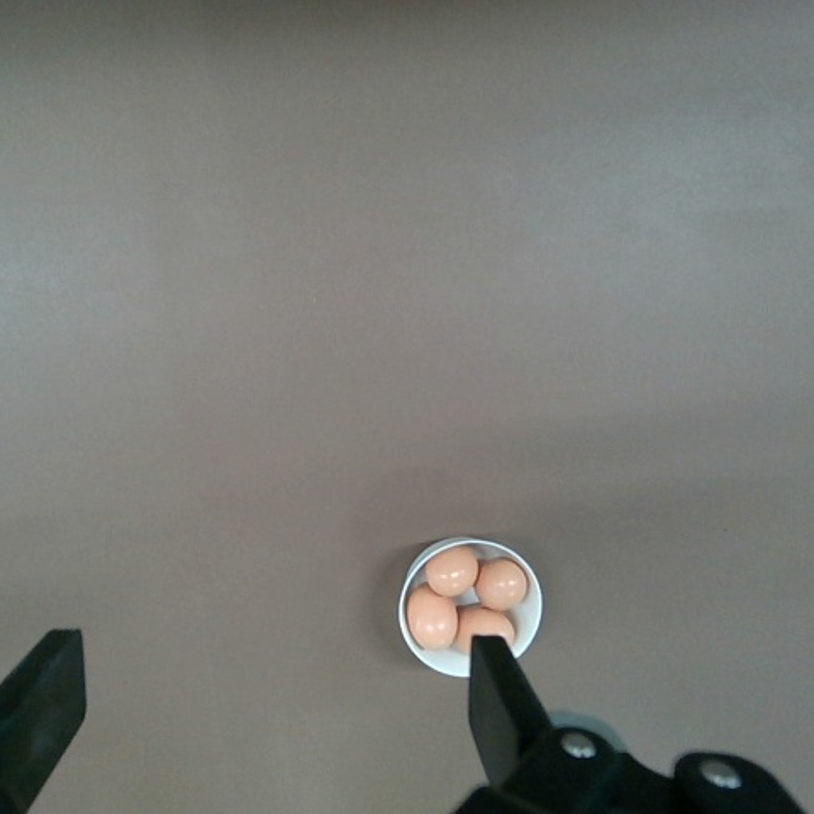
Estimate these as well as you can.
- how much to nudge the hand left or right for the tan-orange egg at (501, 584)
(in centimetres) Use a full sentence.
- The arm's lateral step to align the jaws with the tan-orange egg at (501, 584) is 15.8 cm right.
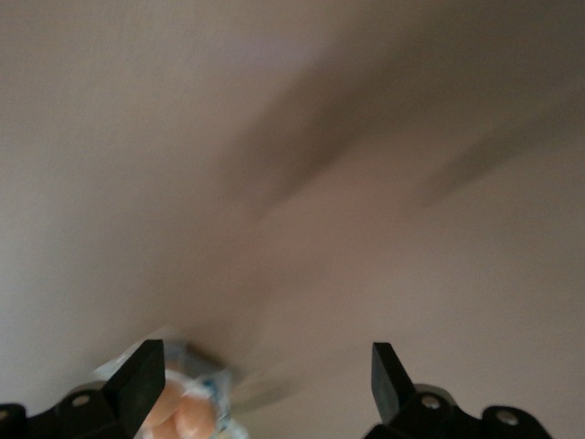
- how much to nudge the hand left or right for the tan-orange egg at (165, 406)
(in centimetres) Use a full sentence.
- The arm's lateral step to align the jaws with the tan-orange egg at (165, 406) is 11.5 cm left.
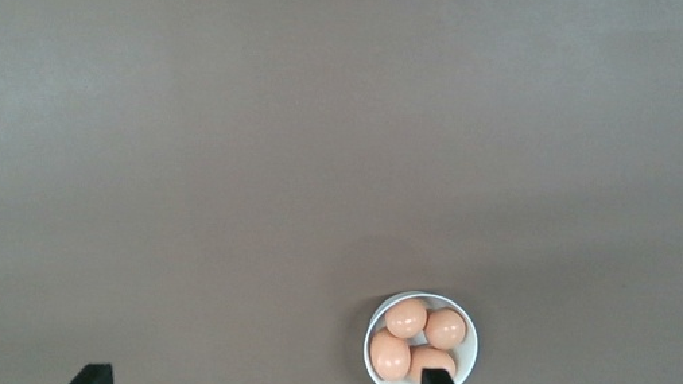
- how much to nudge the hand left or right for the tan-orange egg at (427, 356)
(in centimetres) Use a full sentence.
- The arm's lateral step to align the jaws with the tan-orange egg at (427, 356) is 14.0 cm right.
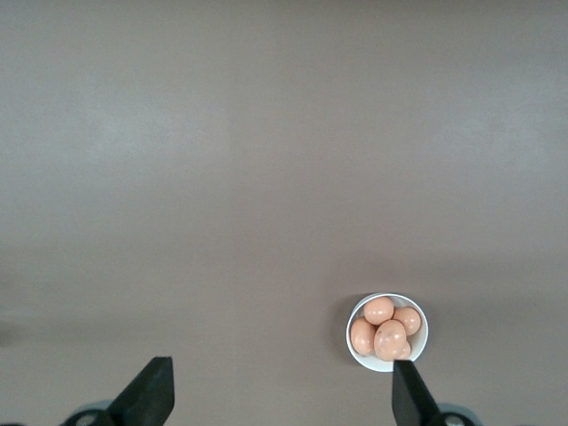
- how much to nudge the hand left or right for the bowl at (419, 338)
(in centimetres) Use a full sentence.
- The arm's lateral step to align the jaws with the bowl at (419, 338) is 17.5 cm right.
